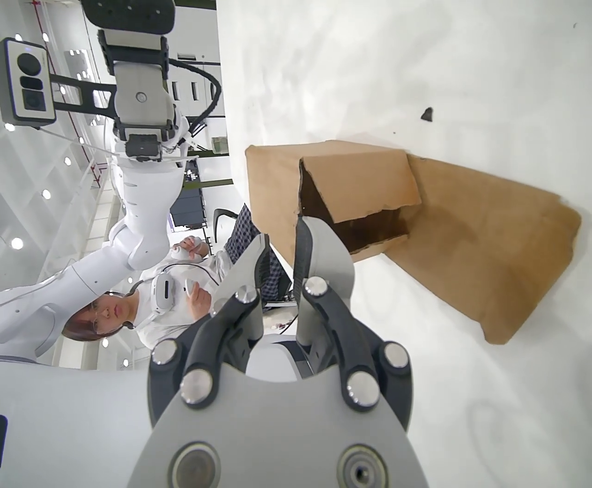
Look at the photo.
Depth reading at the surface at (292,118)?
10.0 inches

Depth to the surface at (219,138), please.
39.6 inches

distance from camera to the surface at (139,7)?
5.2 inches

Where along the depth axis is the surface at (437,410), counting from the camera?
6.2 inches

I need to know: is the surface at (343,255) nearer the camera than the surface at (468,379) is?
Yep

